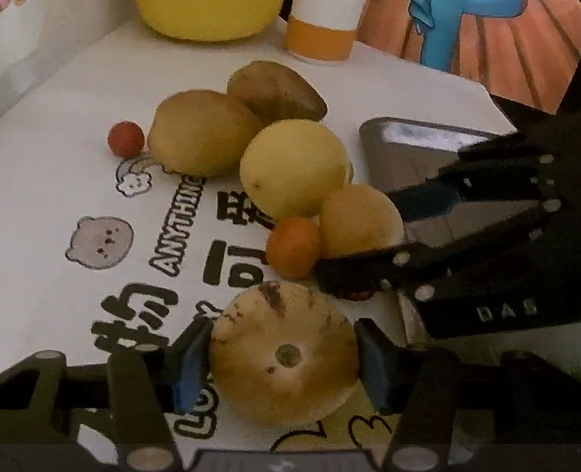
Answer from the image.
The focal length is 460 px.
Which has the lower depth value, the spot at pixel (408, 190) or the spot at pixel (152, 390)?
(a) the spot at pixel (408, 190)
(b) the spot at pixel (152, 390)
b
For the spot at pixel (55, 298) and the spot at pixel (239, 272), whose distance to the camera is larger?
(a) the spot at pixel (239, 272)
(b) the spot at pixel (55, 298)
a
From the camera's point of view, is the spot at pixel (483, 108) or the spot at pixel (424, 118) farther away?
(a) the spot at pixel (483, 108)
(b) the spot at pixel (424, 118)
a
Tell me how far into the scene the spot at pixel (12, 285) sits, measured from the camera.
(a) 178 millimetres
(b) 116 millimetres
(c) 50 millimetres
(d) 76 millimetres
a
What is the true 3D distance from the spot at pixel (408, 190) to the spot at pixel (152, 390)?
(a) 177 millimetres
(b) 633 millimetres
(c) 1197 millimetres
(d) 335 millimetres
a
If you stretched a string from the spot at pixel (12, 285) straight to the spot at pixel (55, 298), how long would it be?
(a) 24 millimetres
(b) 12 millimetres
a
